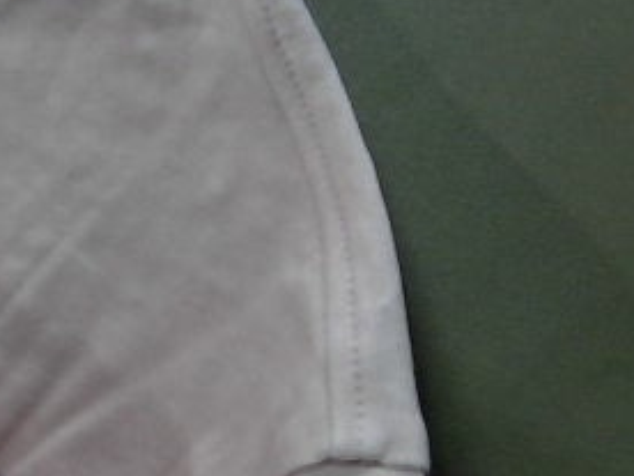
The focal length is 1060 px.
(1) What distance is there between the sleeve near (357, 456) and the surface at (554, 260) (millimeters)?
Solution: Roughly 52 millimetres
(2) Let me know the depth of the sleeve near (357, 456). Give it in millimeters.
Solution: Roughly 184 millimetres
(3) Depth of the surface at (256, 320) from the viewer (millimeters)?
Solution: Roughly 199 millimetres
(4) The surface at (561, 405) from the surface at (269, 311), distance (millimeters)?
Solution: Roughly 55 millimetres
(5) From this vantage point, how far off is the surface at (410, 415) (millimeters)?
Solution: Roughly 188 millimetres
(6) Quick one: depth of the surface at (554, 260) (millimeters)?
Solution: Roughly 200 millimetres
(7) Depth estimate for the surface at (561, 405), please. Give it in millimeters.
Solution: Roughly 197 millimetres
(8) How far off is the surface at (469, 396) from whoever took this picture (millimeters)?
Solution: Roughly 197 millimetres
